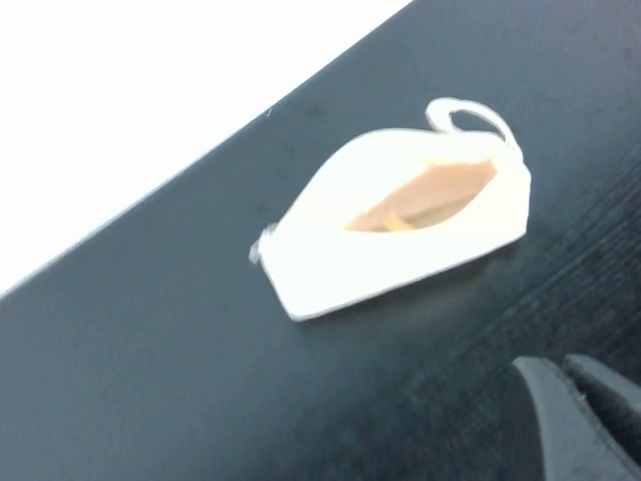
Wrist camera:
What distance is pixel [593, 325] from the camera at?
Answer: It's about 41.0 cm away.
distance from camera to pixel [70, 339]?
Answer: 44.8 cm or so.
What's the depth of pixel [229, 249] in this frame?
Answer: The camera is 47.2 cm from pixel [229, 249].
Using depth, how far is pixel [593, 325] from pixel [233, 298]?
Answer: Just about 25.1 cm.
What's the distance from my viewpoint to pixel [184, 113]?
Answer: It's roughly 49.6 cm from the lens.
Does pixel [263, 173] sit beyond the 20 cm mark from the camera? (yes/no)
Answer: Yes.
